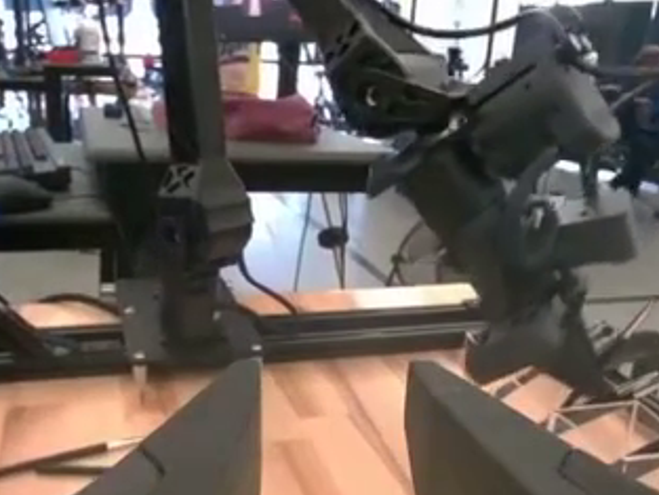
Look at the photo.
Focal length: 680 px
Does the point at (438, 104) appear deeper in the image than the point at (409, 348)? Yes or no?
No
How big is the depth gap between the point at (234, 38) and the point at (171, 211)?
52.4 cm
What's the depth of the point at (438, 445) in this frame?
9.1 cm
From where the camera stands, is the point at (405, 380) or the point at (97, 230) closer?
The point at (405, 380)
